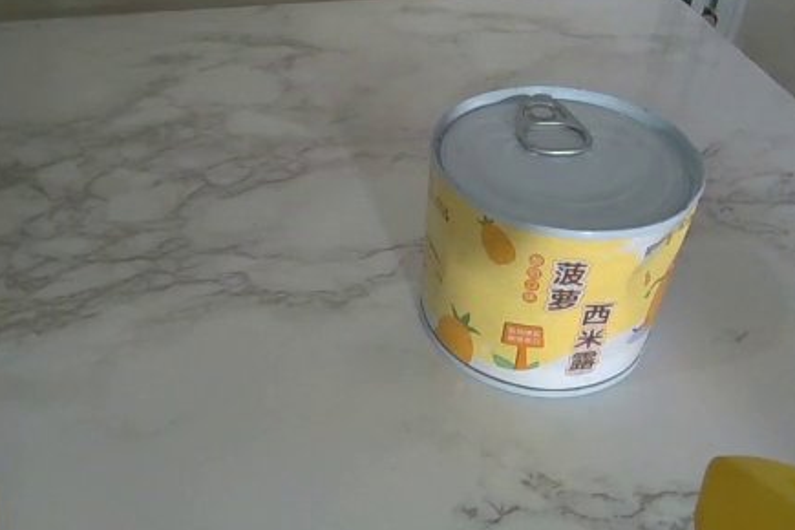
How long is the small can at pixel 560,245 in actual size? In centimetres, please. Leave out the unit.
9.5
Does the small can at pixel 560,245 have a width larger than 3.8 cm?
yep
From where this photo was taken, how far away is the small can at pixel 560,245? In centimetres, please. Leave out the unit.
17.8
